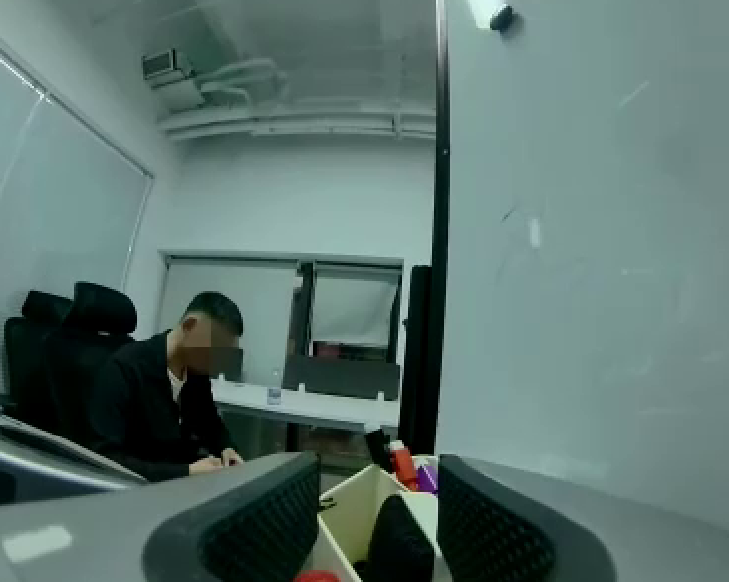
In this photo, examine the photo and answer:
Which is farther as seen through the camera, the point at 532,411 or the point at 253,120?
the point at 253,120

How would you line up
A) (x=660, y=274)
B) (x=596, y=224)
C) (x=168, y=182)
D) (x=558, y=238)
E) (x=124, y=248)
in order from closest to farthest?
(x=660, y=274) < (x=596, y=224) < (x=558, y=238) < (x=124, y=248) < (x=168, y=182)

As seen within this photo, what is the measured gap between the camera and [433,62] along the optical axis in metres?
2.101

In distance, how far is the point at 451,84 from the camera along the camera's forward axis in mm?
297

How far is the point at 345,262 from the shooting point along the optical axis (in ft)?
7.741

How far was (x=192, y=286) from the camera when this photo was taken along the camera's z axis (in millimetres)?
2482

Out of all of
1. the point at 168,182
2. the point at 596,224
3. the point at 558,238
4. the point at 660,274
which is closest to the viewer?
the point at 660,274

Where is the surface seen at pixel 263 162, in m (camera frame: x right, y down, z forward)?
(-0.877, -1.124, 2.498)

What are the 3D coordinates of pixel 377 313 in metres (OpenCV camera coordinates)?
(0.102, 0.181, 2.387)

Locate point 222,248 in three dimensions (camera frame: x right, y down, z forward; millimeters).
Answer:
(-1178, -365, 2389)

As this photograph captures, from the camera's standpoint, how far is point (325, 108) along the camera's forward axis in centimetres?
212.8

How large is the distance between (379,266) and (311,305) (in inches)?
25.10

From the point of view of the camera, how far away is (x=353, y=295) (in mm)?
2425

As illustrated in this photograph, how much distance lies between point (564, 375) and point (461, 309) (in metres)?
0.101

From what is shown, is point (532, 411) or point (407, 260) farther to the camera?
point (407, 260)

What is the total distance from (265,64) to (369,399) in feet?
8.851

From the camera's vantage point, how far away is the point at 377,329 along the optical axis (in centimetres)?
237.1

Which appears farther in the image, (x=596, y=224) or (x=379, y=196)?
(x=379, y=196)

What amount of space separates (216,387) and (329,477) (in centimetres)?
114.3

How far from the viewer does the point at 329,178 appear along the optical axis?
7.872 ft

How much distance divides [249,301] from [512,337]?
2.457 metres

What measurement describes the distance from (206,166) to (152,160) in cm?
48.5

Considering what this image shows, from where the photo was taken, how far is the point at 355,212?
7.633ft
